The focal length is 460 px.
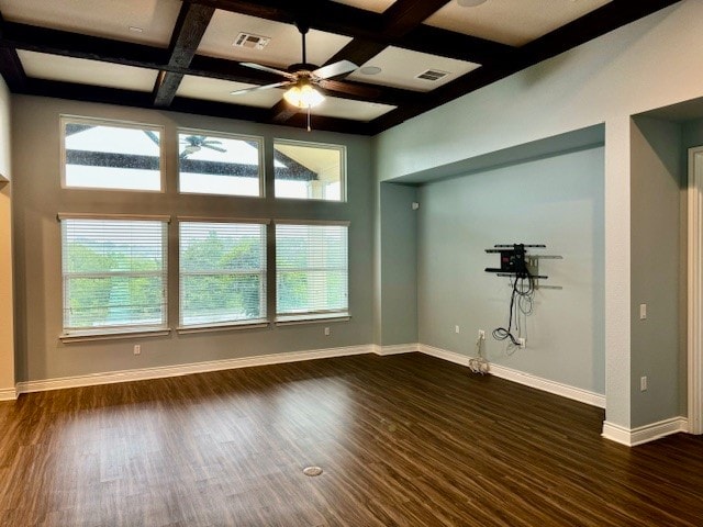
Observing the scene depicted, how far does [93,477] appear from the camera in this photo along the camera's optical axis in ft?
10.4

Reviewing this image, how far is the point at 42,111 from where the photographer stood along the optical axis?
16.9 feet

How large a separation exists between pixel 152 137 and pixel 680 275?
5.84m

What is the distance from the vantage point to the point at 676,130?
3785mm

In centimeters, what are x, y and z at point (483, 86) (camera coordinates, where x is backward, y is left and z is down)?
(-491, -143, -191)

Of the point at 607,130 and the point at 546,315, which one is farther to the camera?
the point at 546,315

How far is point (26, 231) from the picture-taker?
511 cm

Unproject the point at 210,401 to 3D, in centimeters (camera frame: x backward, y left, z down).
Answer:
(-479, 148, 145)

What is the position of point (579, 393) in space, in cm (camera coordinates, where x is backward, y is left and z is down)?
(-468, -234, 133)

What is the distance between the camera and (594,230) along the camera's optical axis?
453 centimetres

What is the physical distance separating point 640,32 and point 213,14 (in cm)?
327

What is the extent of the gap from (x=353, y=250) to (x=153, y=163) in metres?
3.00

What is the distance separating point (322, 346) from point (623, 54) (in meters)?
4.98

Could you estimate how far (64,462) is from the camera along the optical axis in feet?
11.1

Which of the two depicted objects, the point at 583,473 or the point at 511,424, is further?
the point at 511,424

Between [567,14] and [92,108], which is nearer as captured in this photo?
[567,14]

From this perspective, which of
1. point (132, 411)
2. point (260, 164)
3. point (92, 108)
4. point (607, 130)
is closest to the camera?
point (607, 130)

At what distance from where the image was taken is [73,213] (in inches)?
208

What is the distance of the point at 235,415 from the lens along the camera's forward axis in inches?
172

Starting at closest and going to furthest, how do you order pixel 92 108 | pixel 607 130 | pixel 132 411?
pixel 607 130, pixel 132 411, pixel 92 108

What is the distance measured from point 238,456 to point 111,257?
3.23 m

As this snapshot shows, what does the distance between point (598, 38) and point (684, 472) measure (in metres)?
3.35

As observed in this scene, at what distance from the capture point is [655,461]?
3322 mm
